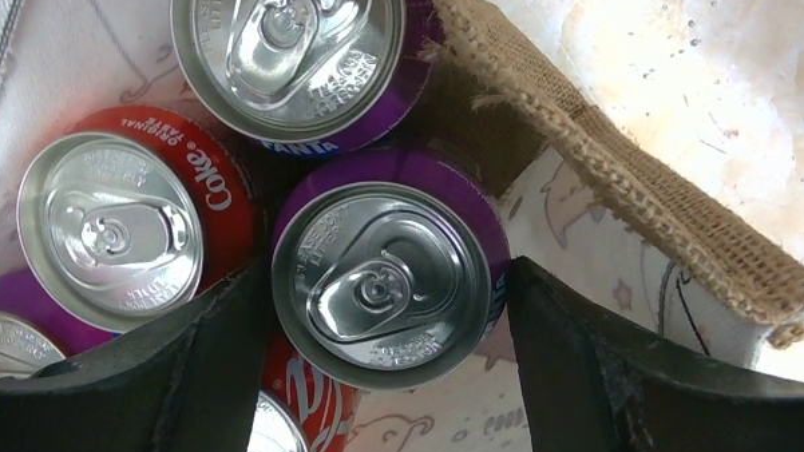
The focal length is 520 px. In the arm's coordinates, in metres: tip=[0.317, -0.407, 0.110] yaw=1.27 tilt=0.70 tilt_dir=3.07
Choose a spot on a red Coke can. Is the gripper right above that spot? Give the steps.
Red Coke can: at (114, 237)
Where the gripper would land: (391, 271)
Gap right in the image ≈ -0.066 m
Gap up in the image ≈ 0.014 m
Image right, in the arm's axes = (cos(yaw), sin(yaw)) = (cos(1.27), sin(1.27)) = (0.296, 0.955)
Image up, in the arm's axes = (-sin(yaw), cos(yaw)) = (-0.955, 0.296)
Move = gap right × image right + gap up × image up = -0.066 × (0.296, 0.955) + 0.014 × (-0.955, 0.296) = (-0.033, -0.059) m
Goal = tip + move = (0.317, -0.407) + (-0.033, -0.059) = (0.284, -0.466) m
Length of the move = √((-0.033)² + (-0.059)²) = 0.068 m
Lined up (within 0.02 m)? 0.068 ≥ 0.02, so no
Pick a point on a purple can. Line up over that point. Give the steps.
Purple can: at (388, 284)
Where the gripper would land: (391, 271)
Gap right in the image ≈ 0.004 m
Gap up in the image ≈ 0.004 m
Image right, in the arm's axes = (cos(yaw), sin(yaw)) = (cos(1.27), sin(1.27)) = (0.296, 0.955)
Image up, in the arm's axes = (-sin(yaw), cos(yaw)) = (-0.955, 0.296)
Move = gap right × image right + gap up × image up = 0.004 × (0.296, 0.955) + 0.004 × (-0.955, 0.296) = (-0.003, 0.005) m
Goal = tip + move = (0.317, -0.407) + (-0.003, 0.005) = (0.314, -0.402) m
Length of the move = √((-0.003)² + 0.005²) = 0.006 m
Already lined up (within 0.02 m)? 0.006 < 0.02, so yes
